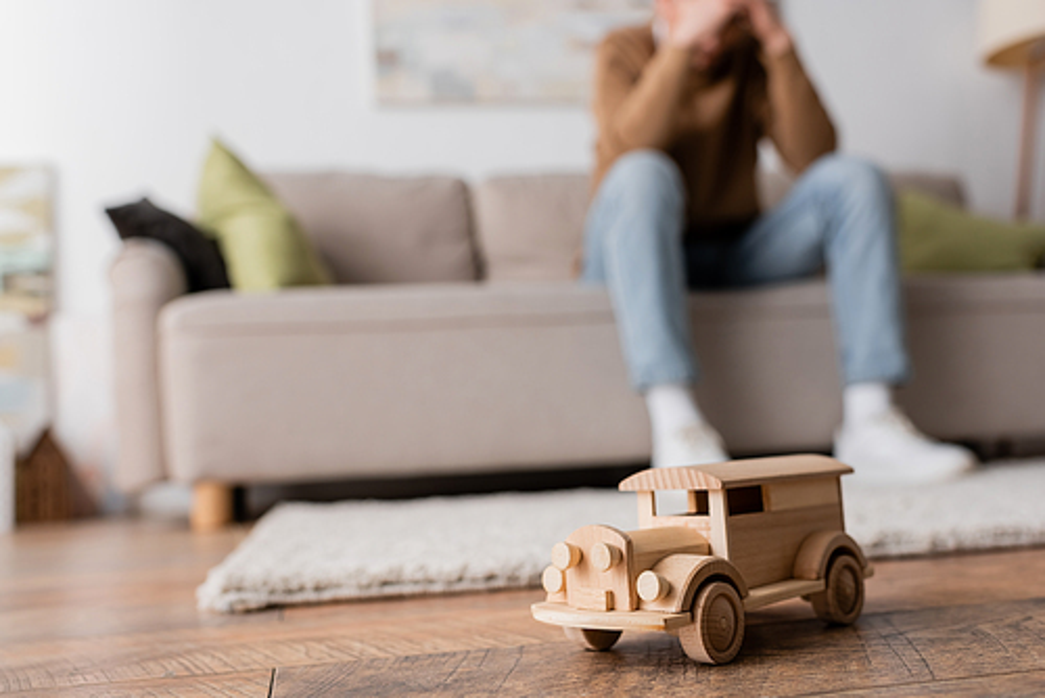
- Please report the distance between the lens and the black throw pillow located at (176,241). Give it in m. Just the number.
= 3.07
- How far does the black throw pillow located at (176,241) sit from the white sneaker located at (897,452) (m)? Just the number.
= 1.58
